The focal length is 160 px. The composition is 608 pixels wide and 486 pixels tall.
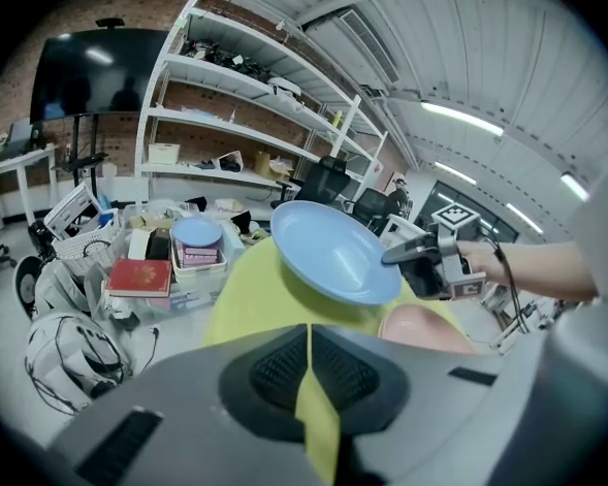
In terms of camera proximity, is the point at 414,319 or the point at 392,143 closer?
the point at 414,319

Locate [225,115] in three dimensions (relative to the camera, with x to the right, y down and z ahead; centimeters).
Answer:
(-89.1, -145.3, 139.0)

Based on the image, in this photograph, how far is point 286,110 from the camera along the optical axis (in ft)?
4.99

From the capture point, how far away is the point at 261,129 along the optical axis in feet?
5.68

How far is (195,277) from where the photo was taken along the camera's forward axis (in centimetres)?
65.0

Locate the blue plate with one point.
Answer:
[332, 256]

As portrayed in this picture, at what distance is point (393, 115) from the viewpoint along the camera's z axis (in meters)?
2.35

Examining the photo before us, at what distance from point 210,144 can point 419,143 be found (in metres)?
4.65

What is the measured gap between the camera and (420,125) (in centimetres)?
249.4

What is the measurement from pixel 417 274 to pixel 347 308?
0.14m

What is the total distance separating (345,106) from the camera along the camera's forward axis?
1.65m

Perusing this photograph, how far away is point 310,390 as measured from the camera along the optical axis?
115 mm

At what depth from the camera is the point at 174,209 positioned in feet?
3.35

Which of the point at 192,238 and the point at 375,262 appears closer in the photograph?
the point at 375,262

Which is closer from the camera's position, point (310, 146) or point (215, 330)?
point (215, 330)

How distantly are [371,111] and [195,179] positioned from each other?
335.5cm

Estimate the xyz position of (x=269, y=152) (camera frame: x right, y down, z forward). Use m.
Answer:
(-0.473, -1.255, 1.973)

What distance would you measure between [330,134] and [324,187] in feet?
2.75
